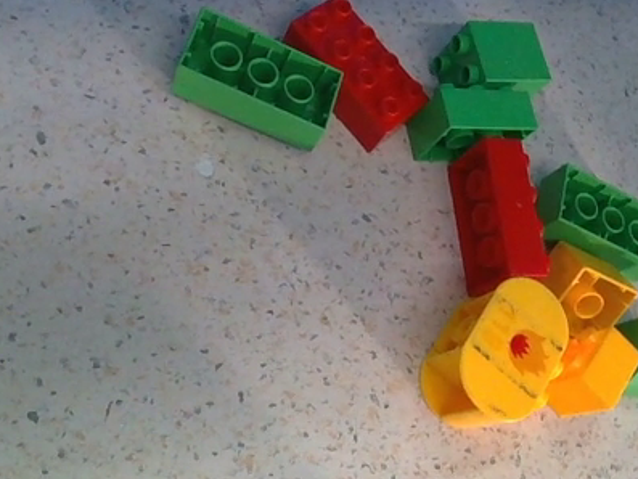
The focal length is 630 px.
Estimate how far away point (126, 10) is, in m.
0.265
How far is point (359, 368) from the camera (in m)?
0.256
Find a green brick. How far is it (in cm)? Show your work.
Position in the image: (237, 73)
Endpoints: (185, 50), (330, 112)
Apparent size = √((330 - 185)² + (112 - 50)²) = 158 px
True size ≈ 6.4 cm
Depth = focal length × true size / apparent size = 630 × 6.4 / 158 = 25.5 cm
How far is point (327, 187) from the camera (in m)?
0.274
